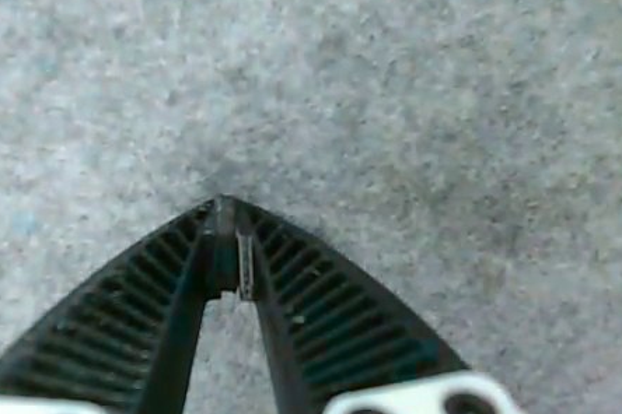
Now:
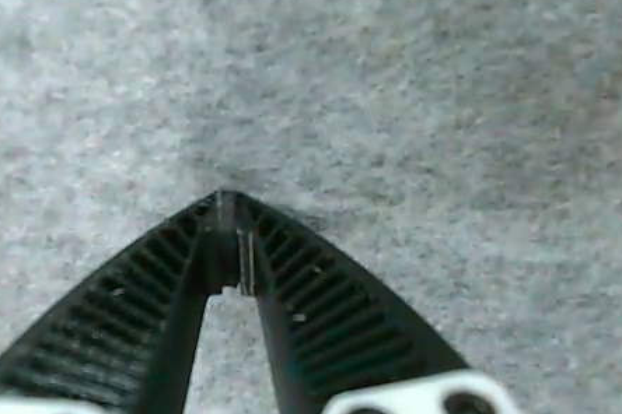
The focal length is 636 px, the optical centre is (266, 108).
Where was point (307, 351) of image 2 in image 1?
on the gripper
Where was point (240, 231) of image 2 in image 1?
moved
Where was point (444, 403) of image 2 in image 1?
on the gripper
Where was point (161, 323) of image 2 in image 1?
on the gripper
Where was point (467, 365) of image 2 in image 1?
on the gripper
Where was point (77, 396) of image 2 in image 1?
on the gripper
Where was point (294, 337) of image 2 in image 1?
on the gripper
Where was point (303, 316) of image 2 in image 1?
on the gripper
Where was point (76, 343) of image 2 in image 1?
on the gripper
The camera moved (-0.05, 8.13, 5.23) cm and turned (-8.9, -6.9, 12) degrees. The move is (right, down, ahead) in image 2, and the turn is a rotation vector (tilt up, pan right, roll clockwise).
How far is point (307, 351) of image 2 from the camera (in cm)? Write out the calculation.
Match in image 1: it moves with the camera, so can't triangulate
Depth by eye ≈ 8.7 cm
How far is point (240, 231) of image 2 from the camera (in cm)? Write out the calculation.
Match in image 1: it moved, so can't triangulate
Depth by eye ≈ 11.1 cm
